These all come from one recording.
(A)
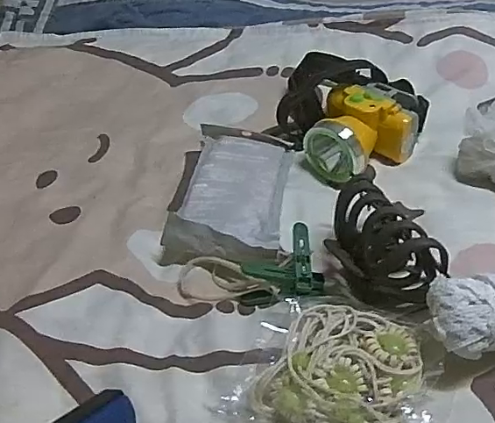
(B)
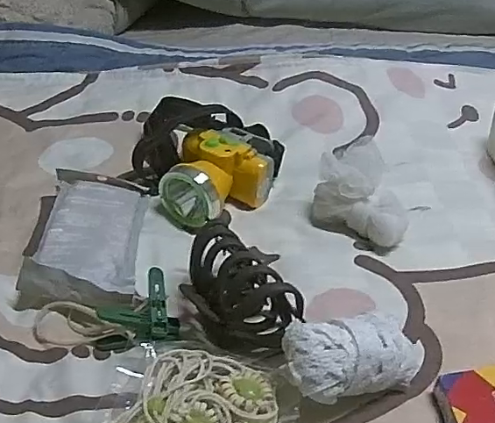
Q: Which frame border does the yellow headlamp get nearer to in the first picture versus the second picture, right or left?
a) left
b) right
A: b) right
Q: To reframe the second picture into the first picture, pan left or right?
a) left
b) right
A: a) left
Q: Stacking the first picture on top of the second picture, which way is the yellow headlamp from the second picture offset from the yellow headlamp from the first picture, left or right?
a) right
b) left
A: b) left
